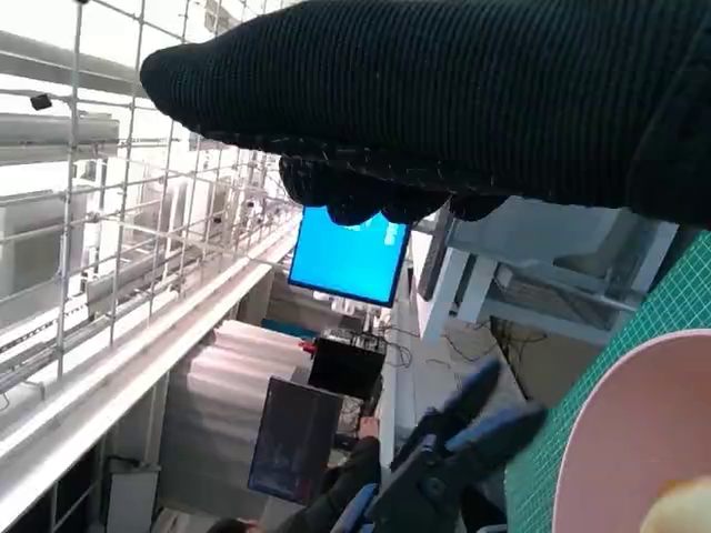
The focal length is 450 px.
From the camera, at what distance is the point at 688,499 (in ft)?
0.743

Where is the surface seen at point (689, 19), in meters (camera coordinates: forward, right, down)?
(0.051, 0.038, -0.028)

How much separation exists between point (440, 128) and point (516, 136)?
0.034 feet

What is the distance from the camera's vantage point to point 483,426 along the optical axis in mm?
199

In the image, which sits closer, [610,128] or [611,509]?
[610,128]

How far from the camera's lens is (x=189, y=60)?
7.6cm

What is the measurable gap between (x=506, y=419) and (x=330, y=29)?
0.592ft

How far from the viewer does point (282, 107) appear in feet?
0.233

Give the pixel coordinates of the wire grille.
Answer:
(132,167)

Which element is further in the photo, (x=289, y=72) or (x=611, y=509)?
(x=611, y=509)

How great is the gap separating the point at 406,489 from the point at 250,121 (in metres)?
0.180

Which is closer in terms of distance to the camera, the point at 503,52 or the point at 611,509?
the point at 503,52

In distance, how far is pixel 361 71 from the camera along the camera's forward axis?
65 mm

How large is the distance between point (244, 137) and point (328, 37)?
2.2 cm

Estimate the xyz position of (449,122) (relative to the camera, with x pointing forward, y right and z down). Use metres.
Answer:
(0.063, 0.013, -0.020)

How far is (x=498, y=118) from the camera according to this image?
0.061 m

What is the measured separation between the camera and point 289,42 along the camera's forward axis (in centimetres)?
6.9

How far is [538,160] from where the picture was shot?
6.1cm
